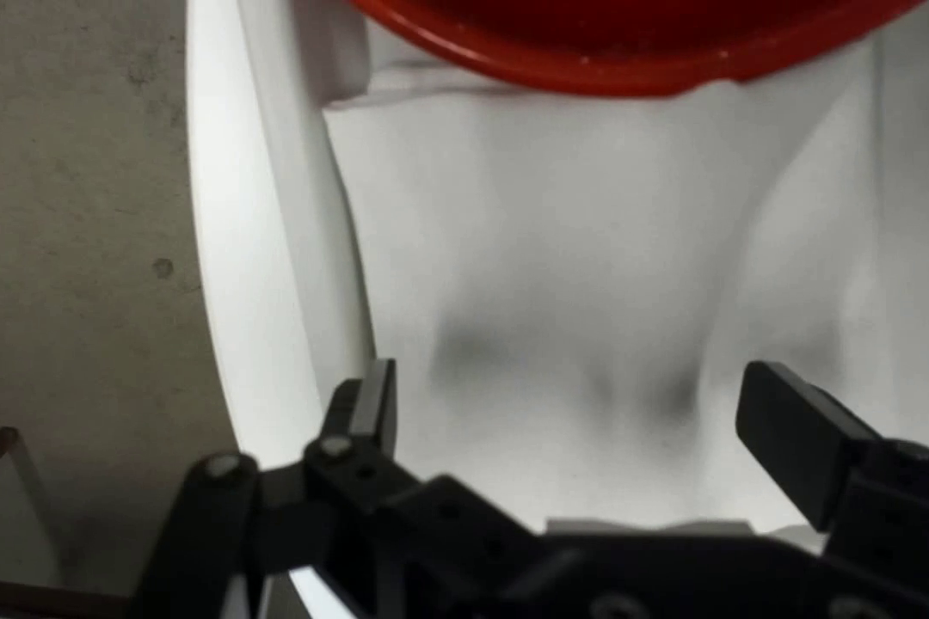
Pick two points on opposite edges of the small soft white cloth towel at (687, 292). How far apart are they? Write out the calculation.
Real span ≈ 14.5 cm
Edge pixels: (370, 309), (879, 282)
Span in the image = √((879 - 370)² + (309 - 282)²) = 510 px
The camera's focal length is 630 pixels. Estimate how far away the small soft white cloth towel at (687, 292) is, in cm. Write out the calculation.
Distance from the camera = focal length × real span / span in the image = 630 × 14.5 / 510 = 17.9 cm
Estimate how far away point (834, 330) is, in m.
0.180
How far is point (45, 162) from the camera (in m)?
1.005
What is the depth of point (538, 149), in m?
0.163
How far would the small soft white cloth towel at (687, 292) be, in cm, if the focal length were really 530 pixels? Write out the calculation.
Distance from the camera = focal length × real span / span in the image = 530 × 14.5 / 510 = 15.1 cm
